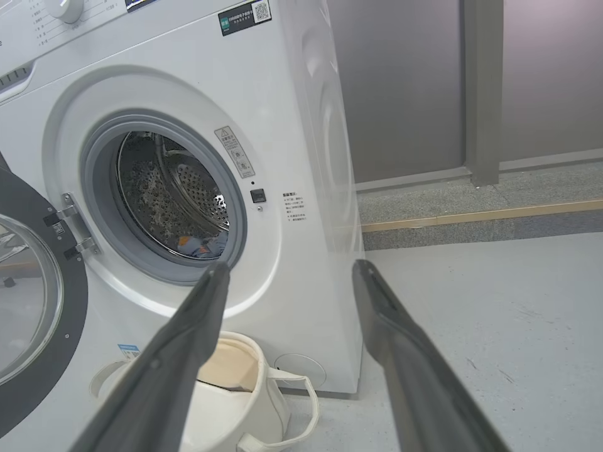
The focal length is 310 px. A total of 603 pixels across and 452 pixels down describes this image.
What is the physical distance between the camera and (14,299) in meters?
0.507

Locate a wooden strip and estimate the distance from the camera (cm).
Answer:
(519, 214), 102.8 cm

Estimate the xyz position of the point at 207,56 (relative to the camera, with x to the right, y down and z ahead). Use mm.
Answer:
(-129, -232, 412)

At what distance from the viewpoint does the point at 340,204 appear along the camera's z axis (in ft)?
2.100

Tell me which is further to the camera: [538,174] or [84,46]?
[538,174]

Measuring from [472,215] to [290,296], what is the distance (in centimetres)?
80.5

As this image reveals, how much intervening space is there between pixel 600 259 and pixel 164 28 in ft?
3.953

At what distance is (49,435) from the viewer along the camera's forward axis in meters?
0.731

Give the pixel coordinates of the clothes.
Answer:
[199,247]

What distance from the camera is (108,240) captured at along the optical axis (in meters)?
0.629

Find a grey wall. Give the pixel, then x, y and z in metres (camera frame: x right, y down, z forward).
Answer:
(582, 69), at (0.953, -0.530, 1.027)

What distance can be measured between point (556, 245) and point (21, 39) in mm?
1421

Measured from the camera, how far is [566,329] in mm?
700

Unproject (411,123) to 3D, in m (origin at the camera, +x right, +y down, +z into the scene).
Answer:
(0.439, -0.410, 1.248)

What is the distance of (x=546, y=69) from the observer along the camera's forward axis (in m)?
1.054

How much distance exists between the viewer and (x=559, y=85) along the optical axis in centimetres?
106.5

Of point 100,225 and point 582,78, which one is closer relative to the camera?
point 100,225

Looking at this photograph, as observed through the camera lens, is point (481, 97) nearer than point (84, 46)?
No

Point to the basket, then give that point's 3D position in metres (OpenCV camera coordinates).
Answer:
[230,395], at (-0.153, 0.361, 0.647)

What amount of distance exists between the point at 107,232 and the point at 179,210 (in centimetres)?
31.1

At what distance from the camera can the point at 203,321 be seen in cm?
8.3
